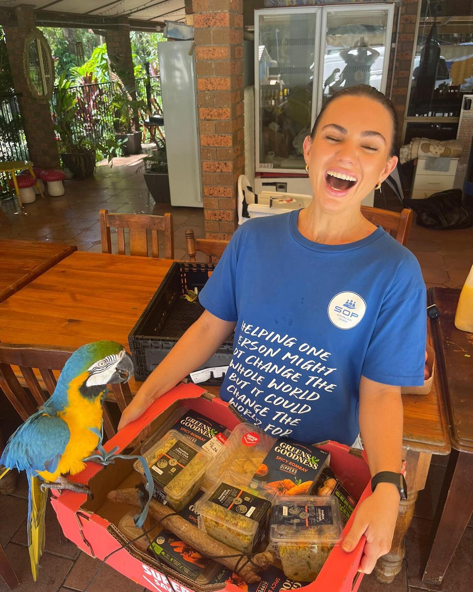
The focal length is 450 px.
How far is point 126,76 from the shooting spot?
28.7ft

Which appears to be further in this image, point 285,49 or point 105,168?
point 105,168

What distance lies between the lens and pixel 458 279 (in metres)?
3.67

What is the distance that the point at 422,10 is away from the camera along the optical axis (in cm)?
571

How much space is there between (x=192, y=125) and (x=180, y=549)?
15.2ft

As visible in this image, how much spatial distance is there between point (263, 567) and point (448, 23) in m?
6.98

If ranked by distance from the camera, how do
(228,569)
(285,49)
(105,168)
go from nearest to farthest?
(228,569) < (285,49) < (105,168)

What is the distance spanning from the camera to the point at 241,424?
0.96m

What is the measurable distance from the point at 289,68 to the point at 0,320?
3815mm

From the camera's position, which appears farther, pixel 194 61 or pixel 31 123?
pixel 31 123

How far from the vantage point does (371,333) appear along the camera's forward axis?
0.95m

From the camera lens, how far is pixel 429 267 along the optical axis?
387 centimetres

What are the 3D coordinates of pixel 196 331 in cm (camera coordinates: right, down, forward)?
(-11, 9, 117)

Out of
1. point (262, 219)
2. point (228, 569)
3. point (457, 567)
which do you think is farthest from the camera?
point (457, 567)

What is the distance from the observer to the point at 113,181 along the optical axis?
6.93 m

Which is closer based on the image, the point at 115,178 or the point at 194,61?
the point at 194,61

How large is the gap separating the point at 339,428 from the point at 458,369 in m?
0.57

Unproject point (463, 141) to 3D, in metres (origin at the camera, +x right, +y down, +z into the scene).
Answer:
(2.76, -1.88, 5.43)

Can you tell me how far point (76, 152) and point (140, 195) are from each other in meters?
1.61

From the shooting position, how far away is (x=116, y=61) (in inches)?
351

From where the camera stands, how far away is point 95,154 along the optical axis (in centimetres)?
724

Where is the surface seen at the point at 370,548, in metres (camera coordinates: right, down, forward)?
(0.22, 0.41, 0.72)

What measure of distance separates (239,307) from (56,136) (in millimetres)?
6747
